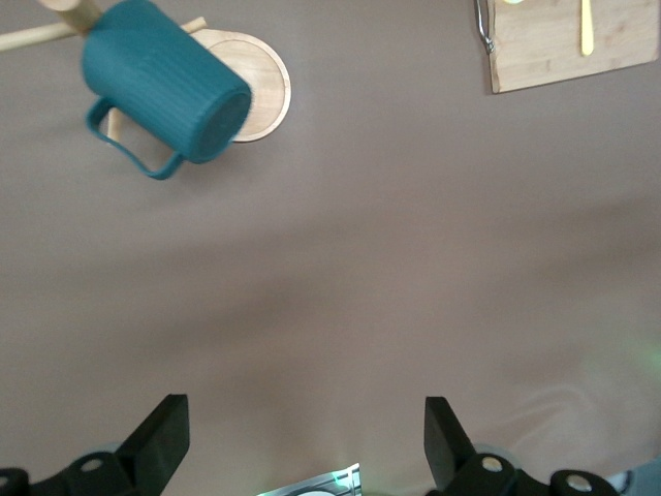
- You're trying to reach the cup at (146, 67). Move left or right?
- Left
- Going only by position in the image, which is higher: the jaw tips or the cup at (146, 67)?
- The cup at (146, 67)
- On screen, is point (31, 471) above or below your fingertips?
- Below
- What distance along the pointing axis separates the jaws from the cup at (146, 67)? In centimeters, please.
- Approx. 12.4cm
